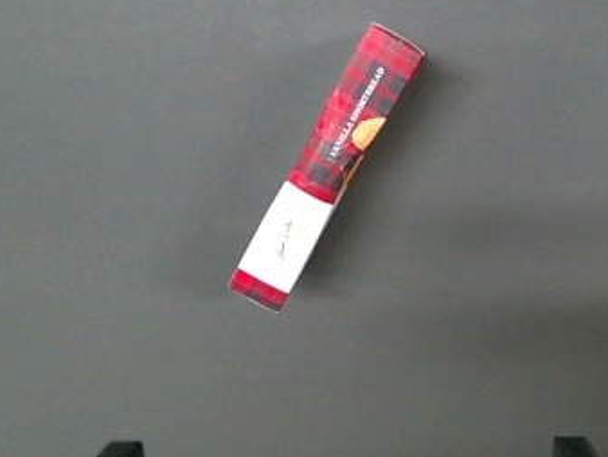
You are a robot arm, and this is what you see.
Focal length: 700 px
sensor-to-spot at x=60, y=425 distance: 25.2 inches
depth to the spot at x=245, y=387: 24.0 inches
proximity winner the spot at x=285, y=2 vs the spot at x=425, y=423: the spot at x=285, y=2
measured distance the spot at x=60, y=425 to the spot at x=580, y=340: 17.9 inches
